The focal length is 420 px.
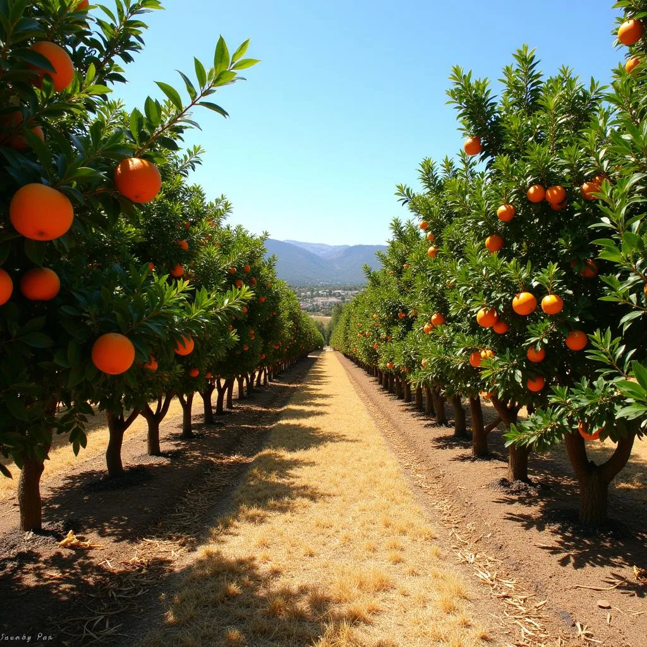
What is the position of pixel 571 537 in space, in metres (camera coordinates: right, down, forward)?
(3.28, 2.83, 5.55)

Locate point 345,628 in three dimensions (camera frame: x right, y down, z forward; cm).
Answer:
(21, 291, 399)

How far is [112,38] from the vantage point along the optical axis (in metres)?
3.15

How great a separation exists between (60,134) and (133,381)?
4.89ft

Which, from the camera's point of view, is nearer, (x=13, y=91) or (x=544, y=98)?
(x=13, y=91)

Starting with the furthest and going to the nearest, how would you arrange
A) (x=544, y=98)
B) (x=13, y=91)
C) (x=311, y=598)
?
(x=544, y=98)
(x=311, y=598)
(x=13, y=91)

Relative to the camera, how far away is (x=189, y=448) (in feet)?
37.2

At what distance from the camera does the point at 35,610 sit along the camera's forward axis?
13.9 feet

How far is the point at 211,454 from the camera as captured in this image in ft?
36.2

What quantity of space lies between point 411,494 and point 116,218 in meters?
7.23

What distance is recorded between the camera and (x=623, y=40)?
12.0 ft

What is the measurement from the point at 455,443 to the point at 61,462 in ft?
32.2

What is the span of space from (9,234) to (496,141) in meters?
6.39

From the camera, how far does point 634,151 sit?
3262mm

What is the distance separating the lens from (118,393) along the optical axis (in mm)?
3113

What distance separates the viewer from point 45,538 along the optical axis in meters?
5.78

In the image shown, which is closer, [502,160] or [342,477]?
[502,160]

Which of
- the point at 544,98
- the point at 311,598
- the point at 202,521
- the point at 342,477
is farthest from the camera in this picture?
the point at 342,477

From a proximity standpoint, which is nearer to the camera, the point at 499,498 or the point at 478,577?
the point at 478,577

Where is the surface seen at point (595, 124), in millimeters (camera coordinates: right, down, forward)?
(2775, -2027, 4277)

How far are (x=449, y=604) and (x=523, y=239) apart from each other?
4499mm

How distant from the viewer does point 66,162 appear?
2.10 m

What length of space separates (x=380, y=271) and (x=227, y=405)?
1091cm
